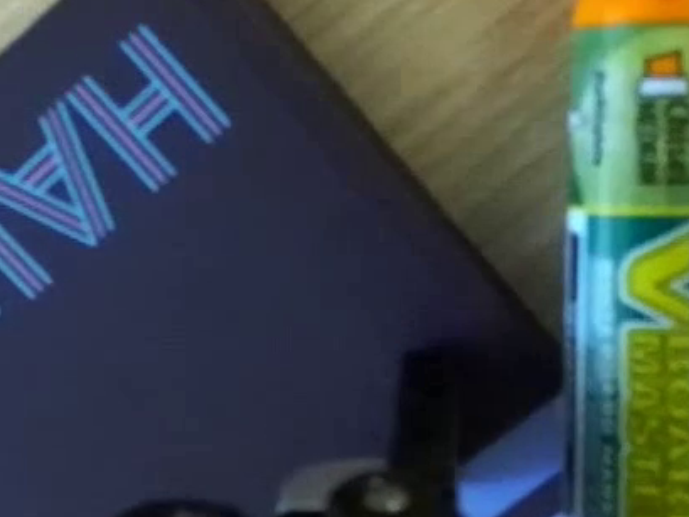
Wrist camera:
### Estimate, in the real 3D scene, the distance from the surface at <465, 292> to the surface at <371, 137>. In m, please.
0.023 m

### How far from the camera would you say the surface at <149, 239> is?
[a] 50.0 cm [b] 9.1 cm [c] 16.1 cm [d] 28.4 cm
c

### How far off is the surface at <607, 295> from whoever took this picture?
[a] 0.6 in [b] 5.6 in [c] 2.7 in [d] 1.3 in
b

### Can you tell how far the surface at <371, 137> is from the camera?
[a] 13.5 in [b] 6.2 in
b

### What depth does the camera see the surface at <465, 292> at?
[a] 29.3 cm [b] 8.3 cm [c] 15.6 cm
c

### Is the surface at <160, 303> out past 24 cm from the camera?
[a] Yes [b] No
b

